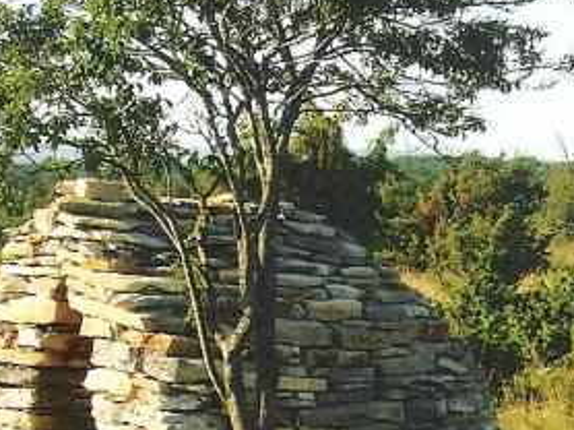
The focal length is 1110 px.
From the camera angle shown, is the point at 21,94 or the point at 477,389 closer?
the point at 21,94

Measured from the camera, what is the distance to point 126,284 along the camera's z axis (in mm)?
8465

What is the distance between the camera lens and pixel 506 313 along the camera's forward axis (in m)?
14.1

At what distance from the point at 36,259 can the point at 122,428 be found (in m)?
2.20

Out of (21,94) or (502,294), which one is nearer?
(21,94)

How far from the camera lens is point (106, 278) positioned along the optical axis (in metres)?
8.63

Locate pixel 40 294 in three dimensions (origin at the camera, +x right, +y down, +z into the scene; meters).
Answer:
(-2.02, 0.66, 9.47)

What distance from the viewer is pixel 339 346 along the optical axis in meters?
8.69

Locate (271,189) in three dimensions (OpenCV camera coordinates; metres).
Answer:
(-0.09, -0.16, 7.05)

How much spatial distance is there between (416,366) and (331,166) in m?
8.92

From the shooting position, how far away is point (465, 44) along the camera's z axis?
6915mm

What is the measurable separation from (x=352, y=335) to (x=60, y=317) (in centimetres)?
238

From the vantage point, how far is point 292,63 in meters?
7.10

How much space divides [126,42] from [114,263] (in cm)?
273

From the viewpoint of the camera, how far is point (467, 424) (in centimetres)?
894

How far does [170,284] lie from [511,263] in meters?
11.6

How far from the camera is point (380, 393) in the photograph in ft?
28.6

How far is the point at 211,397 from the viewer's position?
7986 mm

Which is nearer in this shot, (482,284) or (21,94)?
(21,94)

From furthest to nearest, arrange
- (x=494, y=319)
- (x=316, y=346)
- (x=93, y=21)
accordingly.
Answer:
1. (x=494, y=319)
2. (x=316, y=346)
3. (x=93, y=21)

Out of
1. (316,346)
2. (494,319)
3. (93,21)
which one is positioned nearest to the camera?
(93,21)

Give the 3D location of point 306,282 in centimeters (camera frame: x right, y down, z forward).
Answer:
(16, 54, 897)

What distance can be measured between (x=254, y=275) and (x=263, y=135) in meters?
0.90
